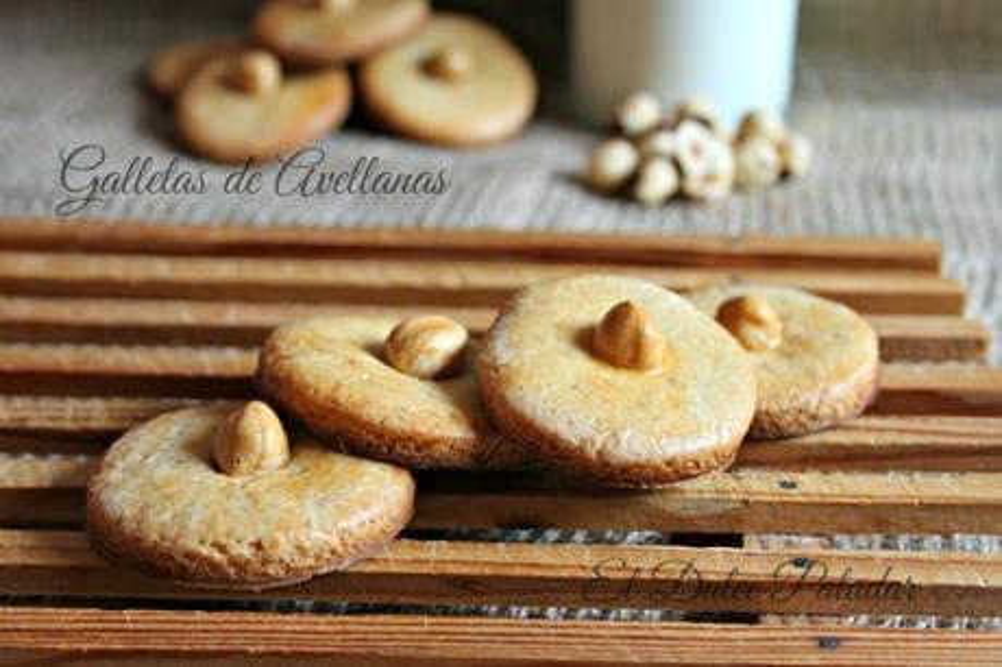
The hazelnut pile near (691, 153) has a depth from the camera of 25.2 inches.
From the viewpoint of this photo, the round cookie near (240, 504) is 16.6 inches away.
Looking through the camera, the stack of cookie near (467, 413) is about 17.3 inches away.
